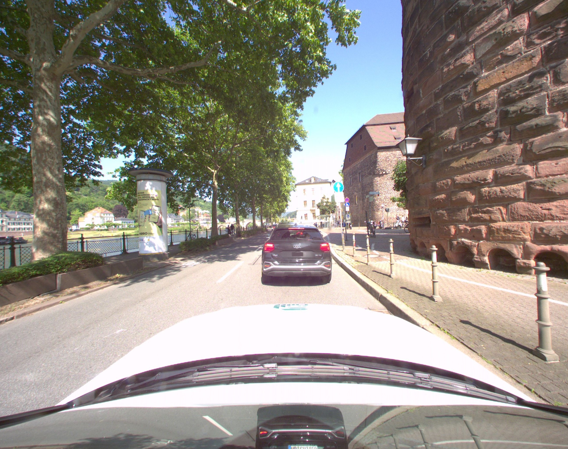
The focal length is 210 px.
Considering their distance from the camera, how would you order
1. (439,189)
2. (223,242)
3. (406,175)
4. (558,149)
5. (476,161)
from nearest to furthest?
(558,149)
(476,161)
(439,189)
(406,175)
(223,242)

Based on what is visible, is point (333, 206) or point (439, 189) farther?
point (333, 206)

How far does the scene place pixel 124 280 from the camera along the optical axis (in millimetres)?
6733

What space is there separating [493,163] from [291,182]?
35.4 metres

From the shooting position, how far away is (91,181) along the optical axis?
1253 cm

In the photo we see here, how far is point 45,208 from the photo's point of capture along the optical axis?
19.2 ft

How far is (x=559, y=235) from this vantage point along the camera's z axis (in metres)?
4.11

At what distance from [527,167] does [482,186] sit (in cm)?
78

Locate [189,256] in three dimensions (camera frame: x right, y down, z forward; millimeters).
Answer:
(-5391, 1795, 11597)

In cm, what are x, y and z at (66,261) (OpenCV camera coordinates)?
(-579, 99, 555)

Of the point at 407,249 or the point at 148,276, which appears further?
the point at 407,249

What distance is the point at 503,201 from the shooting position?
15.6 feet

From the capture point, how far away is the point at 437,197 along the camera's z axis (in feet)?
20.1

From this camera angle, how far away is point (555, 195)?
4.13 metres

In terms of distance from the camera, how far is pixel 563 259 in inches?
162

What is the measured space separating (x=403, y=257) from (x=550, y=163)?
3.94 meters

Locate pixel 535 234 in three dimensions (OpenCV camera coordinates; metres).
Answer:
(5.06, 0.23, 4.34)

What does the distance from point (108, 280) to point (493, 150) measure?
10.9 m

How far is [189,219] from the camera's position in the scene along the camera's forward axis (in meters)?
20.3

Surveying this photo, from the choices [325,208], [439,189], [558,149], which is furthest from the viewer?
[325,208]

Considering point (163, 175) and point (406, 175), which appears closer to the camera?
point (406, 175)

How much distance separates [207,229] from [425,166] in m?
23.4

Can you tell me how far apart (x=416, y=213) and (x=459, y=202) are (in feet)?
5.56
